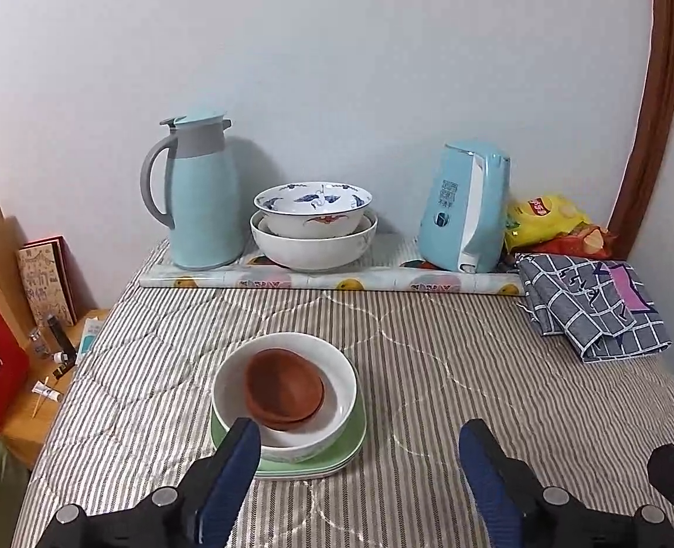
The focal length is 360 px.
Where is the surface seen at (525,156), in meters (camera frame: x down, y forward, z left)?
(-0.241, 0.604, -0.354)

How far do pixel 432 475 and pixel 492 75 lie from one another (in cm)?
62.7

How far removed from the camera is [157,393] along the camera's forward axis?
1.169 ft

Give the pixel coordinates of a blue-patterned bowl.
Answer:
[313,205]

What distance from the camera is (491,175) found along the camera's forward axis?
1.449 ft

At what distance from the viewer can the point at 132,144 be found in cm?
57.4

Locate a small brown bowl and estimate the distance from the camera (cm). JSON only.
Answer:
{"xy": [284, 388], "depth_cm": 30.5}

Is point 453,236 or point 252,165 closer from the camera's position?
point 453,236

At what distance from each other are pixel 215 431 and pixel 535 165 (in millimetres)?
695

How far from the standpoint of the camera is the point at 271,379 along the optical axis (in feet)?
0.999

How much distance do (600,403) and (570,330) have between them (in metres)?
0.109

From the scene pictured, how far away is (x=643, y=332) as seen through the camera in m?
0.424

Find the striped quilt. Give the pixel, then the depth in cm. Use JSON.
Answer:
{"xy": [425, 511], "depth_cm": 25.5}

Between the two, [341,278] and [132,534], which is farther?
[341,278]

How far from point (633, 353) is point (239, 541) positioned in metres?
0.592

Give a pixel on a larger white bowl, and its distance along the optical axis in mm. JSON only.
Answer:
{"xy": [313, 246], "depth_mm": 481}

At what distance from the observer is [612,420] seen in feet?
1.064

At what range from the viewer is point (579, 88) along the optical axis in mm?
521

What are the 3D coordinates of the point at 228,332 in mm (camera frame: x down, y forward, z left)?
(72, 441, 138)

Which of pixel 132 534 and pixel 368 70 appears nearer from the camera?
pixel 132 534

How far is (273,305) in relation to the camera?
48.9 cm
